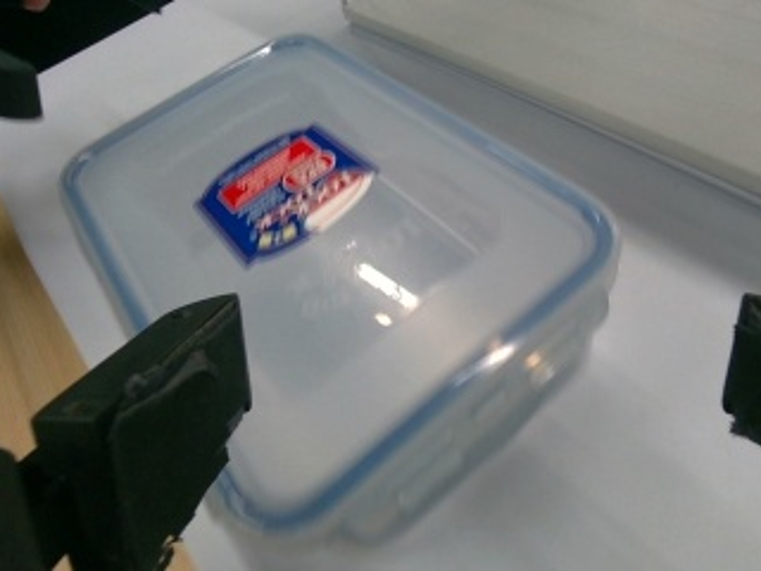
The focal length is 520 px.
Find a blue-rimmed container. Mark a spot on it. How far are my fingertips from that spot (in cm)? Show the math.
Where the fingertips would meet: at (482, 315), depth ≈ 11.2 cm
Blue-rimmed container: at (296, 191), depth ≈ 16.7 cm
Forward = object depth - fingertip depth = 16.7 - 11.2 = 5.5 cm
Right of the fingertips ≈ -5.6 cm
Down from the fingertips ≈ -3.7 cm
Total distance = sqrt(forward^2 + right^2 + down^2) = sqrt(5.5^2 + (-5.6)^2 + (-3.7)^2) = 8.7 cm
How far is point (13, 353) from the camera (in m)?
0.254
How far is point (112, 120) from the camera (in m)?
0.355
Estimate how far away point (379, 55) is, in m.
0.338
